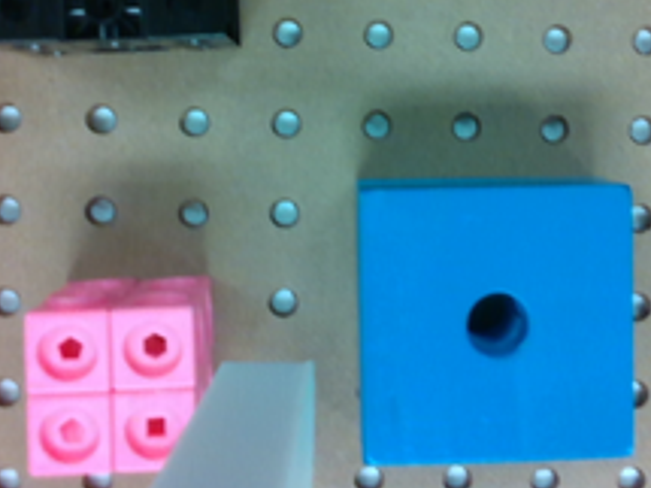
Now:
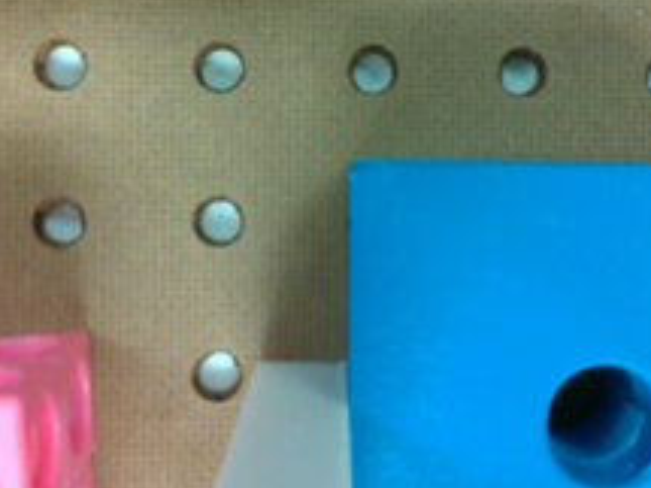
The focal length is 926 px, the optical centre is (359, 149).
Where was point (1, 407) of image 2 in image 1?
[183, 310]
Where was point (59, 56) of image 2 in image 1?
[192, 115]
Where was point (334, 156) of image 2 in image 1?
[353, 176]
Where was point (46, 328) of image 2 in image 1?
[186, 274]
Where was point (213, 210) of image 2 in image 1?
[281, 206]
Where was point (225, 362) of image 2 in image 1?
[287, 294]
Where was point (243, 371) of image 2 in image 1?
[298, 300]
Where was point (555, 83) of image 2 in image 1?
[486, 133]
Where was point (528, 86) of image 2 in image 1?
[470, 134]
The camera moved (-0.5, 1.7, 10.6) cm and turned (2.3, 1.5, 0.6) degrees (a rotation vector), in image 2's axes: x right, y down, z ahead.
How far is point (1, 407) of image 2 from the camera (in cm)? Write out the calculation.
Same point in image 1: (183, 310)
Lens distortion: small
Corrected for the turn = (183, 310) rotated by (-2.3, -1.5, -0.6) degrees = (158, 352)
Parallax in x = 158 - 1 = 157 px
Pixels from centre = 158 - 359 = -201 px
Depth = (focal length * move right - pixels from centre * move ahead) / parallax = (926 * (-0.5) - (-201) * 10.6) / 157 = (-463 - (-2130.6)) / 157 = 1667.6 / 157 = 10.6 cm
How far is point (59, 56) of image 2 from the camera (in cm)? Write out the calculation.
Same point in image 1: (192, 115)
Lens distortion: small
Corrected for the turn = (192, 115) rotated by (-2.3, -1.5, -0.6) degrees = (167, 154)
Parallax in x = 167 - 59 = 108 px
Pixels from centre = 167 - 359 = -192 px
Depth = (focal length * move right - pixels from centre * move ahead) / parallax = (926 * (-0.5) - (-192) * 10.6) / 108 = (-463 - (-2035.2)) / 108 = 1572.2 / 108 = 14.6 cm
